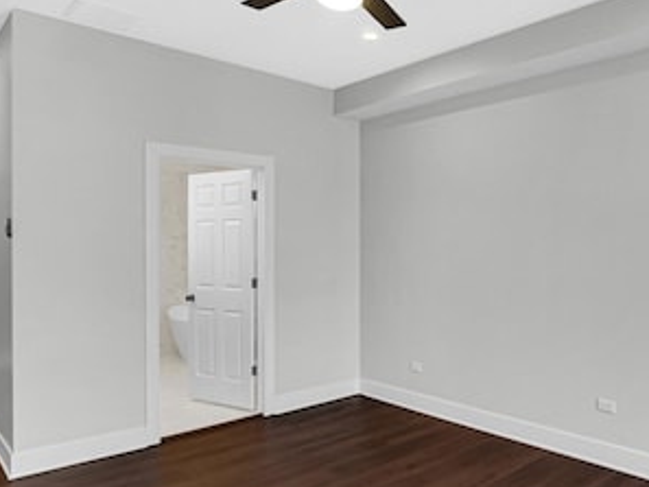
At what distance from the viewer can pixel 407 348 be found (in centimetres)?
499

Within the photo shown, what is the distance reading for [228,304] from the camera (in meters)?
5.32

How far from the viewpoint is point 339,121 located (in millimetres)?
5433

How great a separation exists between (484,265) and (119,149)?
2748 millimetres

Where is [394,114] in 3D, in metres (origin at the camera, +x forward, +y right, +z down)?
(5.15, 0.69, -1.18)

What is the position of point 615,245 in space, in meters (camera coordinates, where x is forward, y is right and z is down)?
(3.34, 1.92, 0.01)

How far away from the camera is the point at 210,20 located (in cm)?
395

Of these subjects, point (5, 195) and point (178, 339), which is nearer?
point (5, 195)

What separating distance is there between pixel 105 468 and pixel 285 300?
1.77 meters

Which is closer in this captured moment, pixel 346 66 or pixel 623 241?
pixel 623 241

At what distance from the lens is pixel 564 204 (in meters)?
3.66

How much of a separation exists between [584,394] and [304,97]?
3.45 m

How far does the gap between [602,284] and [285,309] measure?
8.97 ft

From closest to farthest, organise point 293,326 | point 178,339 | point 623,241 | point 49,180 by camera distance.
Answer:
point 623,241
point 49,180
point 293,326
point 178,339

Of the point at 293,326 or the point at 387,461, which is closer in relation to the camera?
the point at 387,461

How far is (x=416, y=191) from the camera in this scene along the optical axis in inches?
193

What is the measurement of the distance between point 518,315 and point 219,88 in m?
2.95

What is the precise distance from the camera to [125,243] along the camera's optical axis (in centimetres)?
436

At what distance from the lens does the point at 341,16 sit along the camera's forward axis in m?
3.61

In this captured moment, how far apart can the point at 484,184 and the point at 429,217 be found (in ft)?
2.14

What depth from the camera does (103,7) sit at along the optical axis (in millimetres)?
3848

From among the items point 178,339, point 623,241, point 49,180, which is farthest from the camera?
point 178,339

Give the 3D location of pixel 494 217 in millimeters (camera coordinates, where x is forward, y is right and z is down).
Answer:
(4177, 1349, -204)
